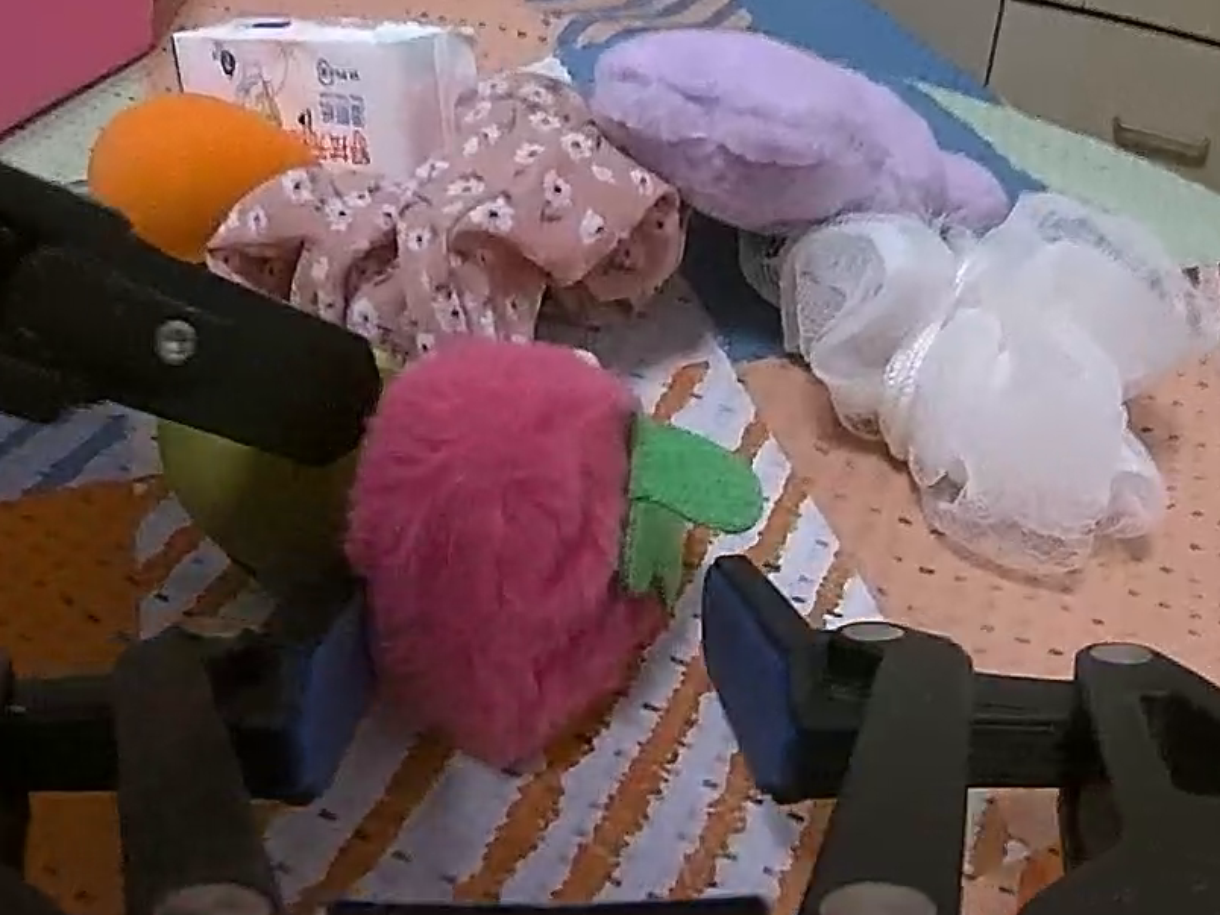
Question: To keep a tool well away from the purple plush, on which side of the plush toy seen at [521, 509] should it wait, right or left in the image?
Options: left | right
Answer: left

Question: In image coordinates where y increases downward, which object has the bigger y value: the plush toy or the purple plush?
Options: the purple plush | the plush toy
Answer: the plush toy

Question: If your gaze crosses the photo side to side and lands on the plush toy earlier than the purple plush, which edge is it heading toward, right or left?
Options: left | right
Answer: right

